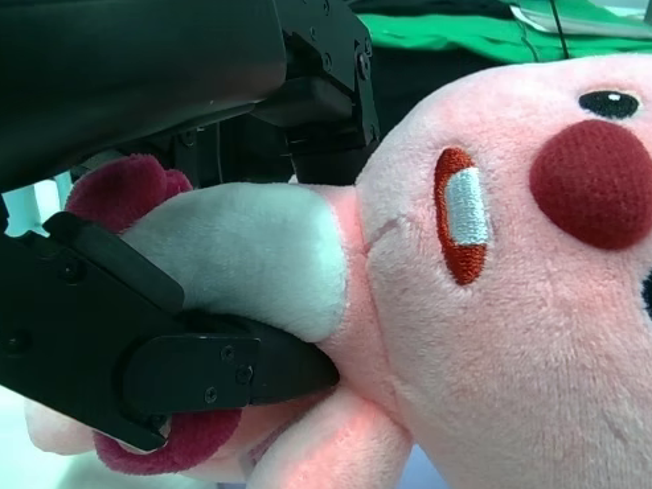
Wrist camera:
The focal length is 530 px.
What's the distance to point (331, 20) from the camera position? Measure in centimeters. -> It's roughly 12.6 cm from the lens.
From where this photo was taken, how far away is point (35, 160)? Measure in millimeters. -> It's 65 mm away.
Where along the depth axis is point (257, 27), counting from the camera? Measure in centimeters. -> 8.4 cm or so.
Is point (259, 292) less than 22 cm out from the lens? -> yes
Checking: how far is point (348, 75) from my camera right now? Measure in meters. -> Close to 0.134 m.
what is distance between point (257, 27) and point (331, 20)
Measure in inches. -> My estimate is 1.9 in.
